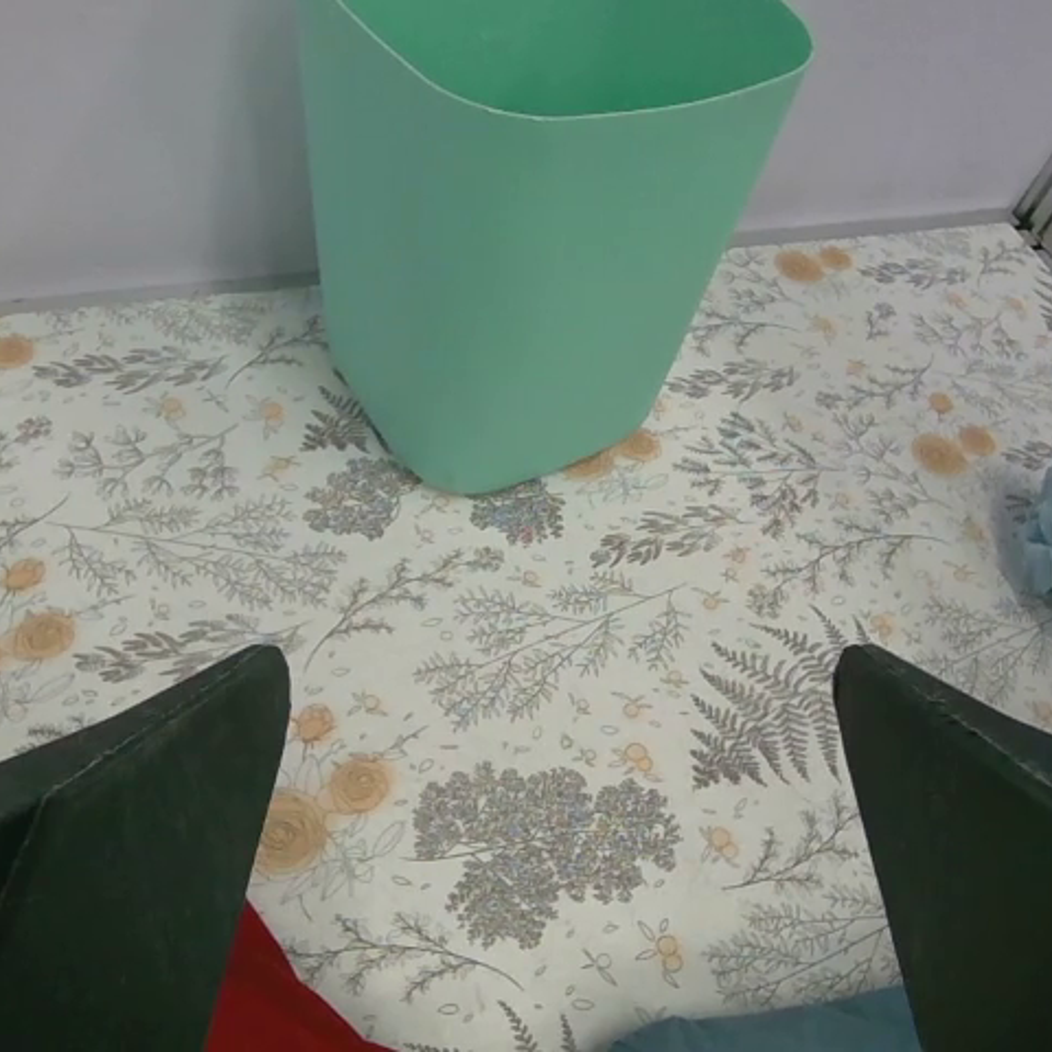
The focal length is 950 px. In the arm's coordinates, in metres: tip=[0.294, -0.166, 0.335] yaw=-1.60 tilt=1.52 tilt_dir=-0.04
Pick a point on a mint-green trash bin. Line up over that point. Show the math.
Mint-green trash bin: at (540, 132)
Spot straight below the gripper: (427, 1020)
Error right in the picture ≈ -0.001 m
Error up in the picture ≈ 0.255 m
Picture right, in the arm's axes = (cos(yaw), sin(yaw)) = (cos(-1.60), sin(-1.60)) = (-0.029, -1.000)
Picture up, in the arm's axes = (-sin(yaw), cos(yaw)) = (1.000, -0.029)
Move = error right × picture right + error up × picture up = -0.001 × (-0.029, -1.000) + 0.255 × (1.000, -0.029) = (0.255, -0.006) m
Goal = tip + move = (0.294, -0.166) + (0.255, -0.006) = (0.549, -0.172) m
Length of the move = √(0.255² + (-0.006)²) = 0.255 m
Already lined up (within 0.02 m)? 0.255 ≥ 0.02, so no
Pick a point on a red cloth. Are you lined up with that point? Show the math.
Red cloth: at (250, 1007)
Spot straight below the gripper: (427, 1020)
Error right in the picture ≈ -0.069 m
Error up in the picture ≈ -0.005 m
Picture right, in the arm's axes = (cos(yaw), sin(yaw)) = (cos(-1.60), sin(-1.60)) = (-0.029, -1.000)
Picture up, in the arm's axes = (-sin(yaw), cos(yaw)) = (1.000, -0.029)
Move = error right × picture right + error up × picture up = -0.069 × (-0.029, -1.000) + (-0.005) × (1.000, -0.029) = (-0.003, 0.069) m
Goal = tip + move = (0.294, -0.166) + (-0.003, 0.069) = (0.291, -0.097) m
Length of the move = √((-0.003)² + 0.069²) = 0.069 m
Lined up (within 0.02 m)? 0.069 ≥ 0.02, so no
